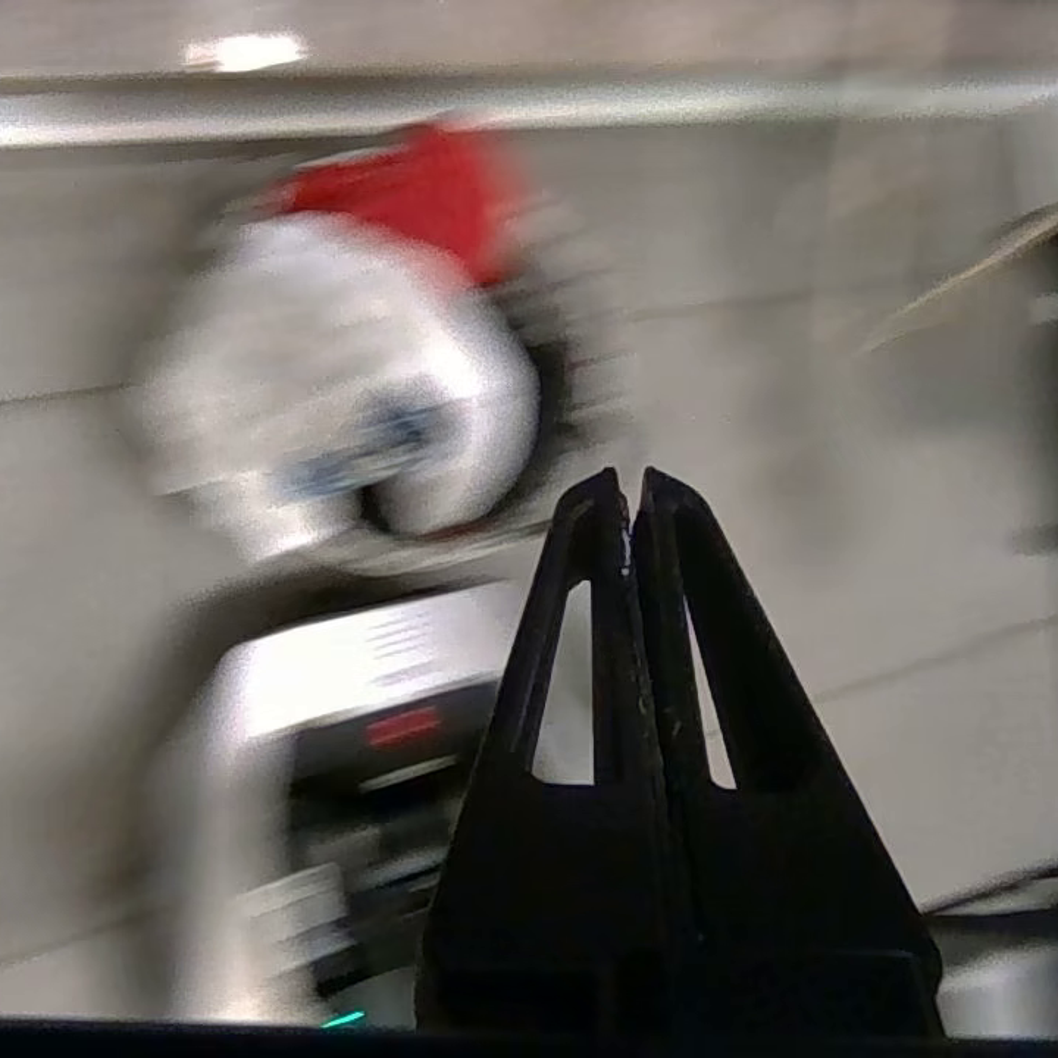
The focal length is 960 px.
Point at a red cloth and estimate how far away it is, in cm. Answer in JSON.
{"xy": [428, 188], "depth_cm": 82.3}
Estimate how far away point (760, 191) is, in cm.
139.7
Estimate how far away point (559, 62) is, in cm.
97.3
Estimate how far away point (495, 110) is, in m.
1.09
